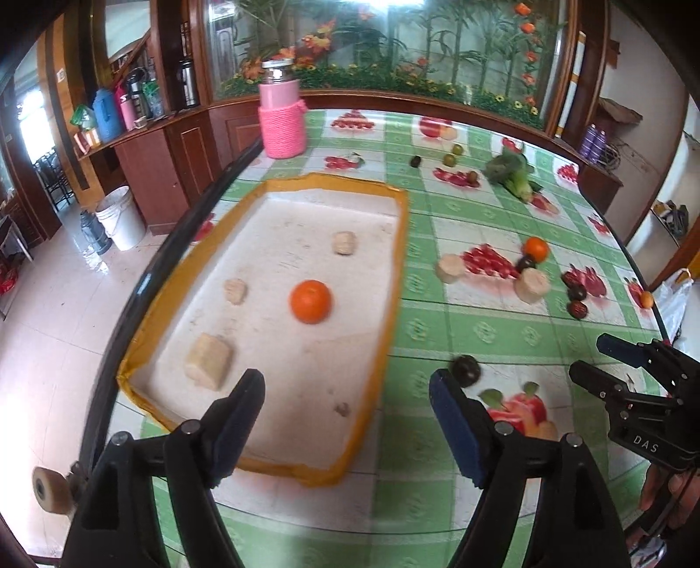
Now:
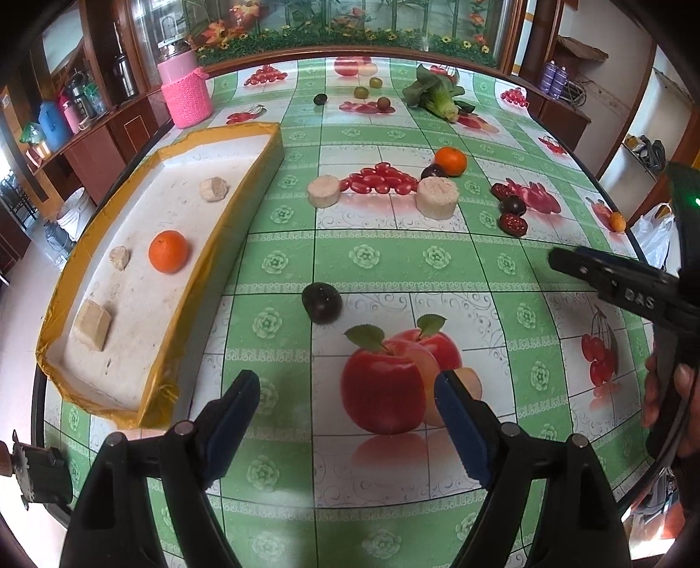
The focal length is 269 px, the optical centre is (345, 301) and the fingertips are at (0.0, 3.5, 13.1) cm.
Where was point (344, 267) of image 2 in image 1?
[472, 340]
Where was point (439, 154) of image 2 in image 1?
[529, 243]
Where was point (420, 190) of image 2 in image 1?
[524, 280]
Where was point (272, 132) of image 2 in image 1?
[401, 198]
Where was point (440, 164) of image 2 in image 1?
[531, 254]
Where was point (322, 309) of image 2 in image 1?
[471, 377]
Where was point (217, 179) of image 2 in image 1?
[351, 234]
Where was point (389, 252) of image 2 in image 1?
[501, 330]
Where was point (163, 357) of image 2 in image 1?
[365, 414]
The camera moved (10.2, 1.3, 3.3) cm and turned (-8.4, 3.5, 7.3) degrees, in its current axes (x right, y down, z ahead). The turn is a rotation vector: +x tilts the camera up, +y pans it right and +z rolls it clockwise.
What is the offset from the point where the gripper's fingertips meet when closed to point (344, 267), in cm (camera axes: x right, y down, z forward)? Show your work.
Match in image 1: (472, 340)
Lens distortion: too large to triangulate
Depth by eye ≈ 19.5 cm
Right of the camera = (x - centre x) × depth / focal length = (344 - 345) × 19.5 / 269 = -0.1 cm
Down from the camera = (y - centre y) × depth / focal length = (267 - 301) × 19.5 / 269 = -2.5 cm
From the fingertips = (right, down, depth) - fingertips = (-0.1, -2.5, 19.5) - (0.0, 3.5, 13.1) = (-0.1, -6.0, 6.4) cm
Would closing now pinch that exact spot? no
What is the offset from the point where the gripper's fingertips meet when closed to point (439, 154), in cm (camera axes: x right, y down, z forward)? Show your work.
Match in image 1: (529, 243)
Lens distortion: too large to triangulate
Depth by eye ≈ 23.9 cm
Right of the camera ≈ 9.9 cm
Down from the camera ≈ -15.4 cm
From the fingertips = (right, down, depth) - fingertips = (9.9, -15.4, 23.9) - (0.0, 3.5, 13.1) = (9.9, -18.9, 10.8) cm
Would closing now pinch that exact spot? no
